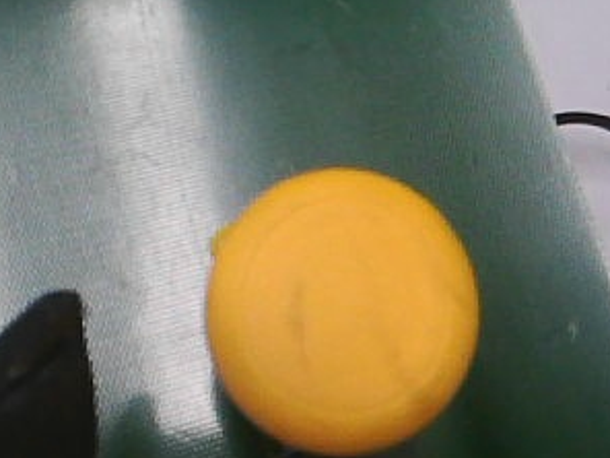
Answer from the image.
Looking at the yellow button, how wide is it, in centimeters?
=> The real-world width of the yellow button is close to 4.0 centimeters.
Checking: how far is the yellow button from my camera right now, in centimeters?
=> The picture puts the yellow button at a depth of 14.1 centimeters.
